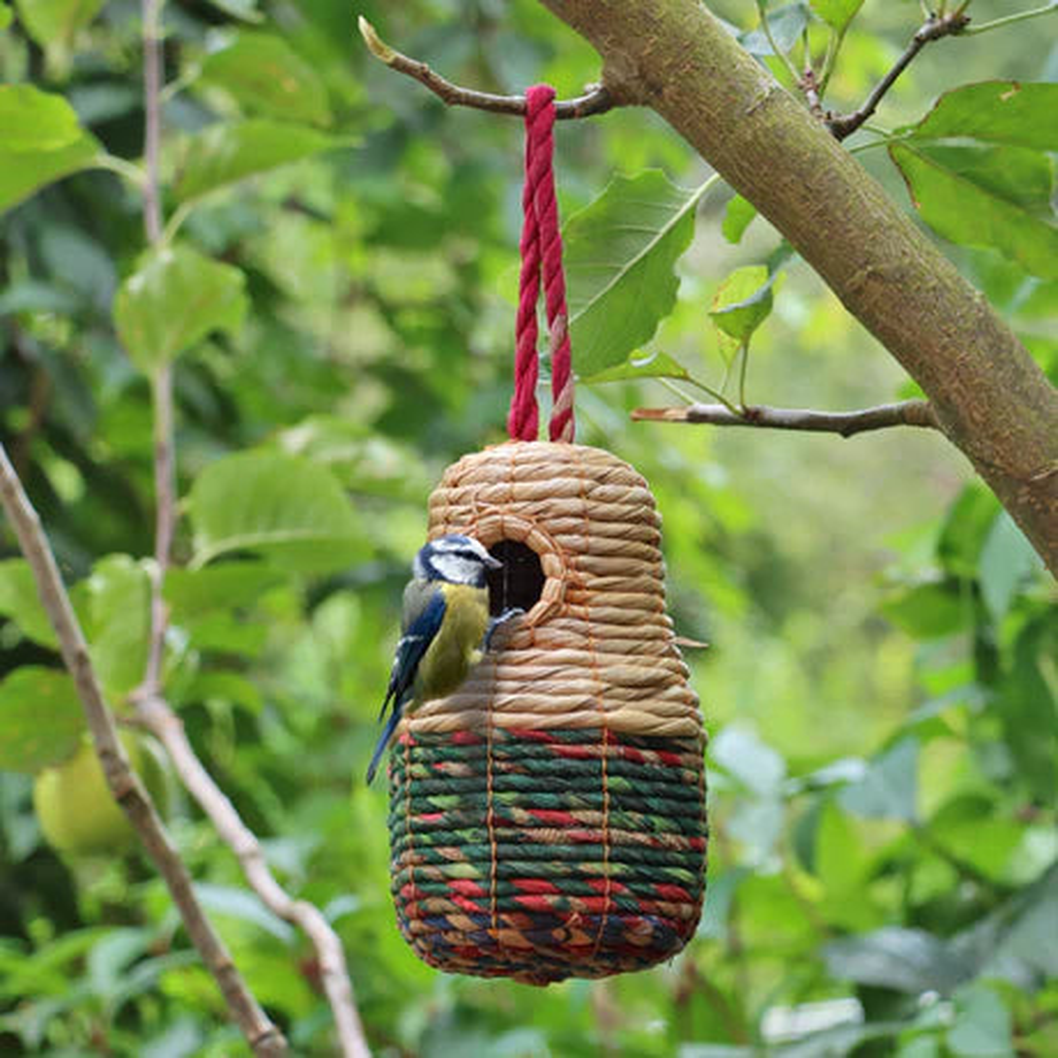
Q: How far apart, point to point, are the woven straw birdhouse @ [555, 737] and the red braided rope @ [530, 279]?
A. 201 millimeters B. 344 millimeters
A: A
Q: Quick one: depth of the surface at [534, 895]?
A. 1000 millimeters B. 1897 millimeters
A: A
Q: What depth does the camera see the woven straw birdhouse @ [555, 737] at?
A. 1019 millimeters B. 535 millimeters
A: A
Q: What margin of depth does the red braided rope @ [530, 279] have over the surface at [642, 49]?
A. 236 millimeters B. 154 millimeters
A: B
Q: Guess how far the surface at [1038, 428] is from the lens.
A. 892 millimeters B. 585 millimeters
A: A
